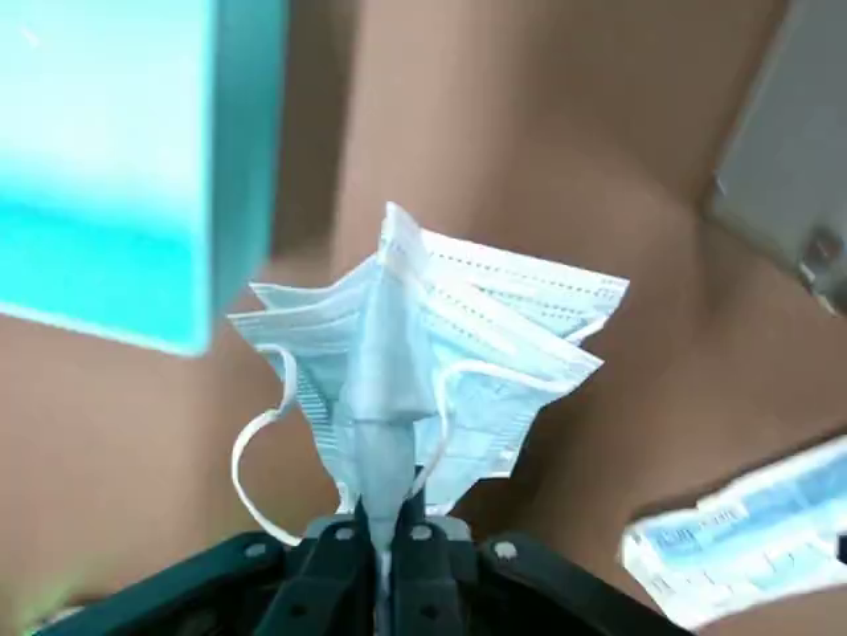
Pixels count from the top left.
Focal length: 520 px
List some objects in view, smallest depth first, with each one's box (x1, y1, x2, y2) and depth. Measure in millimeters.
blue white plastic packet: [230, 204, 627, 547], 143 mm
turquoise plastic box: [0, 0, 287, 355], 309 mm
blue white plastic packet: [621, 436, 847, 629], 381 mm

